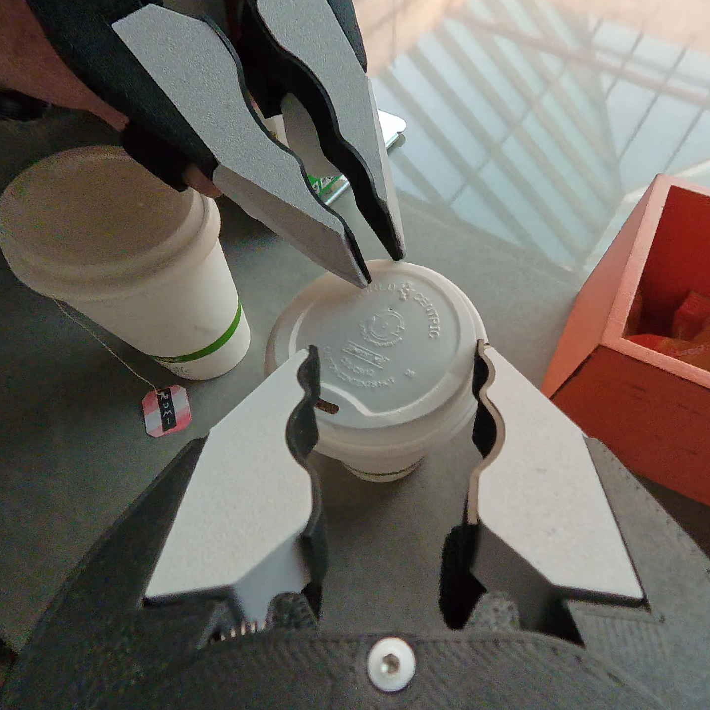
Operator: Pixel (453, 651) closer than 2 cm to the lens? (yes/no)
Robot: no
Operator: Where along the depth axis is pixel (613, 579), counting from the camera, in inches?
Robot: 2.2
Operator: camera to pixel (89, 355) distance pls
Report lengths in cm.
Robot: 30.5
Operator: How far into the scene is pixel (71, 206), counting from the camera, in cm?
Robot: 19.8
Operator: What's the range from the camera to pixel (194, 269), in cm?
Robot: 21.0
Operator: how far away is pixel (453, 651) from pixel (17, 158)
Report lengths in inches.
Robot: 21.0
